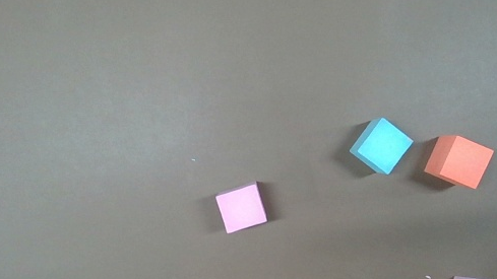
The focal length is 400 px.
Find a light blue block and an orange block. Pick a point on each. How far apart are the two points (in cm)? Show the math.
Light blue block: at (382, 144), depth ≈ 57.8 cm
Orange block: at (458, 160), depth ≈ 57.4 cm
Gap in the image plane ≈ 11.4 cm
Depth gap = 57.8 − 57.4 = 0.4 cm
Total distance = √(gap in the image plane² + depth gap²) = √(11.4² + 0.4²) = 11.4 cm
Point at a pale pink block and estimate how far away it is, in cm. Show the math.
Position in the image: (240, 205)
Edges: (221, 214), (261, 201)
Span in pixels = √((261 − 221)² + (214 − 201)²) = 42 px
True span ≈ 6.2 cm
Distance from the camera = focal length × true span ÷ span in pixels = 400 × 6.2 ÷ 42 = 59.0 cm
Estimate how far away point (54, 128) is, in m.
0.65
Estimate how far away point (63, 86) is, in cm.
63.8
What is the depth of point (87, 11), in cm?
62.5
